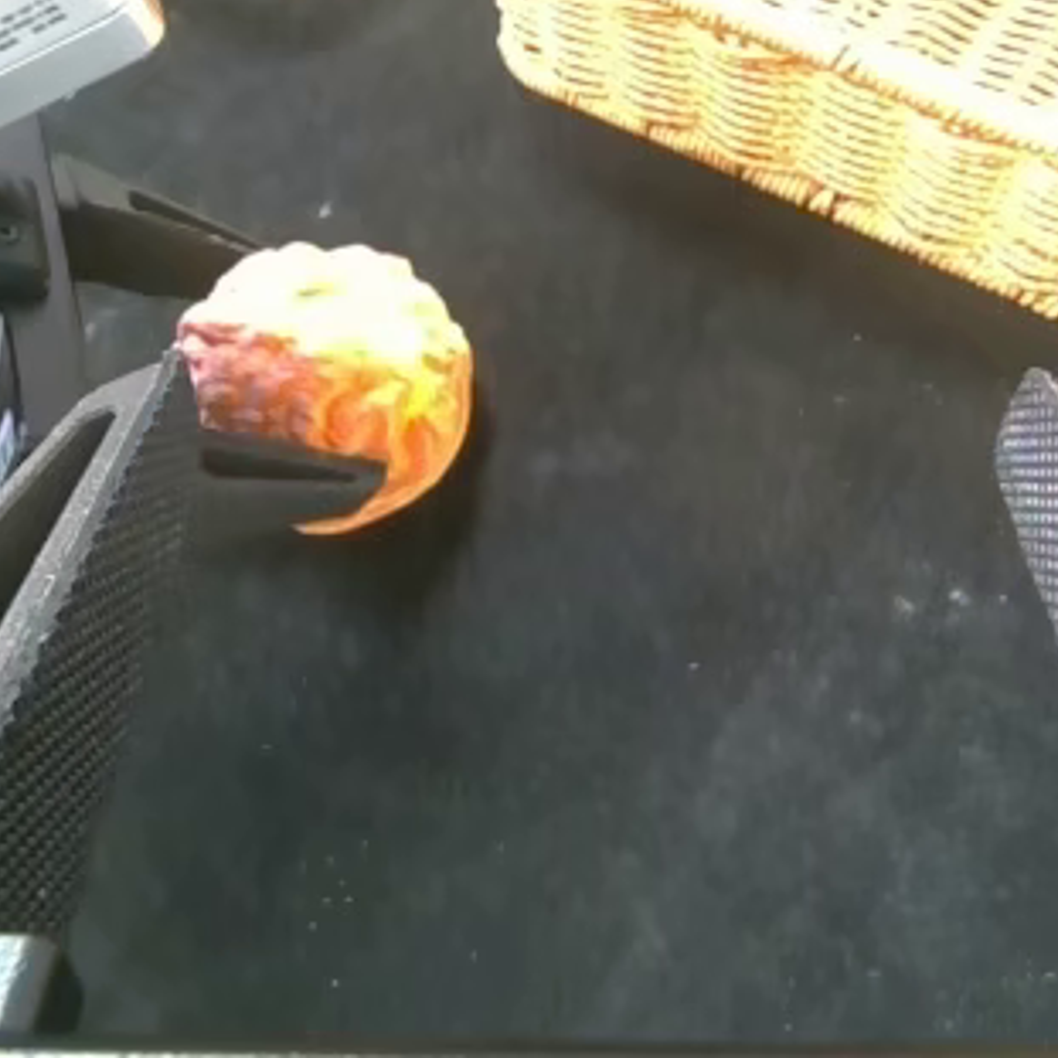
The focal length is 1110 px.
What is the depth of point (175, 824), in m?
0.283
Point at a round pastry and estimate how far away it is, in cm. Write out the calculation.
Position in the image: (324, 345)
Edges: (237, 265), (433, 482)
Size in pixels = √((433 - 237)² + (482 - 265)²) = 292 px
True size ≈ 7.4 cm
Distance = focal length · true size / size in pixels = 1110 · 7.4 / 292 = 28.1 cm
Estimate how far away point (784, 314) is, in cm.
31.0
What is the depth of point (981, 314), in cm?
29.8
